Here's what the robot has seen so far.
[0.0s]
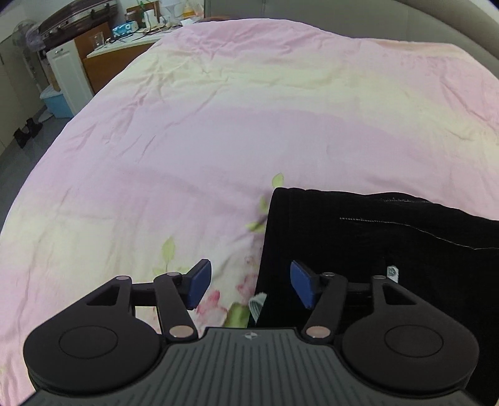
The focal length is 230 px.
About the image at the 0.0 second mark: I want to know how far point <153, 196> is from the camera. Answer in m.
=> 0.302 meters.
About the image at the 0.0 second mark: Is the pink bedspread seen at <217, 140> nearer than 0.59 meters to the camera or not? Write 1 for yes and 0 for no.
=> 1
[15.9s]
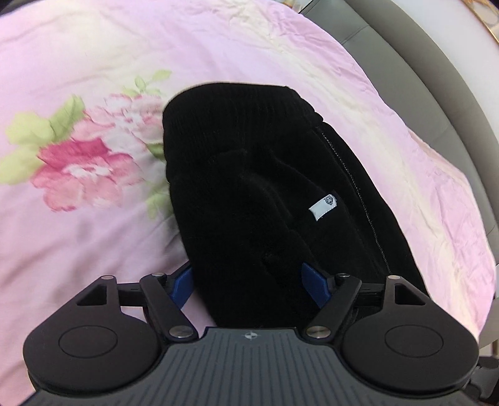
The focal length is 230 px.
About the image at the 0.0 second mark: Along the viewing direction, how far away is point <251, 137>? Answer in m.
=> 0.374 meters.
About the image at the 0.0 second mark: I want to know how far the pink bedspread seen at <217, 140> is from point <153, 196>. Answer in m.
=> 0.142 meters.
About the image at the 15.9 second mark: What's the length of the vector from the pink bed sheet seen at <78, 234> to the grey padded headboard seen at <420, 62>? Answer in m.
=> 1.346 meters.
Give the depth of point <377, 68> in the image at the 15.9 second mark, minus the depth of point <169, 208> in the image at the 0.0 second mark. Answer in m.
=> 0.544 meters.
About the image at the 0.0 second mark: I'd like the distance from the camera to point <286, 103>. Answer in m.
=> 0.430 meters.
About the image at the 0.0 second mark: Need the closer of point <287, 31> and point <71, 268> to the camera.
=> Point <71, 268>.
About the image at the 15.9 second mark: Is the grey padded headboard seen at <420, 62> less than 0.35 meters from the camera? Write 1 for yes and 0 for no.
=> 0
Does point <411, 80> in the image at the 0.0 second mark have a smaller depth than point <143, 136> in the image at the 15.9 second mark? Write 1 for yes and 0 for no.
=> 0
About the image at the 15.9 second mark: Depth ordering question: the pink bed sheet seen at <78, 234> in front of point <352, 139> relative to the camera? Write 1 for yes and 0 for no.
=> 1
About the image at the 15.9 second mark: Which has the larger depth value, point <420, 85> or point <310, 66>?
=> Point <420, 85>.
